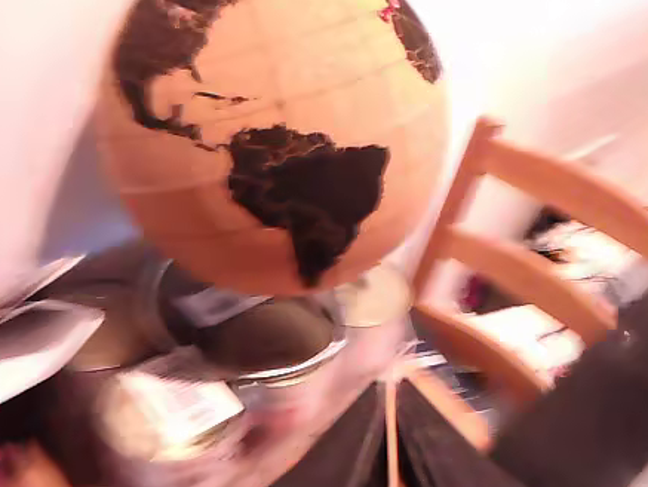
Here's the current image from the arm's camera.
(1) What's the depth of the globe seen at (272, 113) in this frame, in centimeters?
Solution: 36.8 cm
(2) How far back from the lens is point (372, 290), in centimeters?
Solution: 61.7 cm
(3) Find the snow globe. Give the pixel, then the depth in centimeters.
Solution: I can't answer that: there isn't a snow globe in the photo.
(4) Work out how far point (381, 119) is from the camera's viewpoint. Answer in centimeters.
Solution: 38.1 cm
